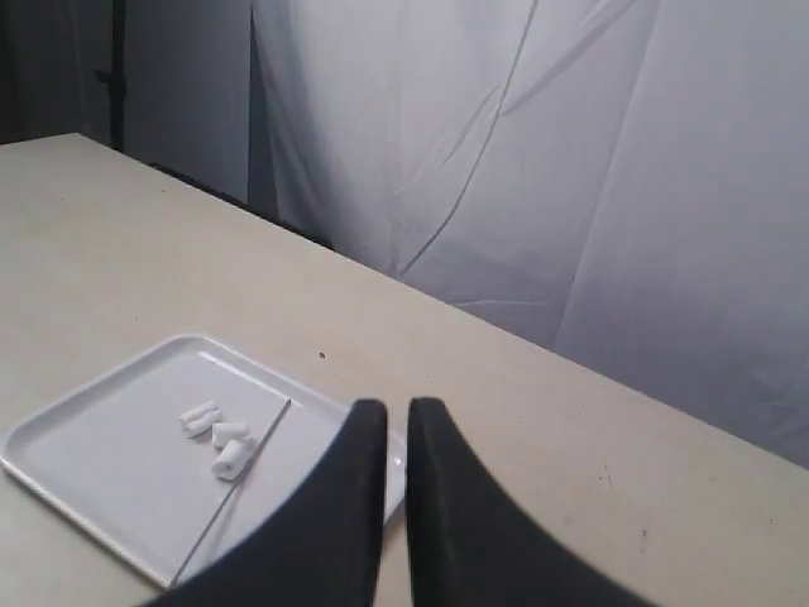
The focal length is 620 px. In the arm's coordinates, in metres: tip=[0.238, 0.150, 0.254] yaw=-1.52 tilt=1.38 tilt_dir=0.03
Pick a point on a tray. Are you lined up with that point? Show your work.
Tray: at (76, 457)
Going straight down, the gripper lands: below the picture
Offset right in the picture ~ -0.197 m
Offset up in the picture ~ 0.234 m
Picture right, in the arm's axes = (cos(yaw), sin(yaw)) = (cos(-1.52), sin(-1.52)) = (0.051, -0.999)
Picture up, in the arm's axes = (-sin(yaw), cos(yaw)) = (0.999, 0.051)
Move = offset right * picture right + offset up * picture up = -0.197 * (0.051, -0.999) + 0.234 * (0.999, 0.051) = (0.224, 0.209) m
Target = tip + move = (0.238, 0.150) + (0.224, 0.209) = (0.462, 0.359) m
Distance to move = sqrt(0.224**2 + 0.209**2) = 0.306 m
Lined up (within 0.02 m)? 0.306 >= 0.02, so no
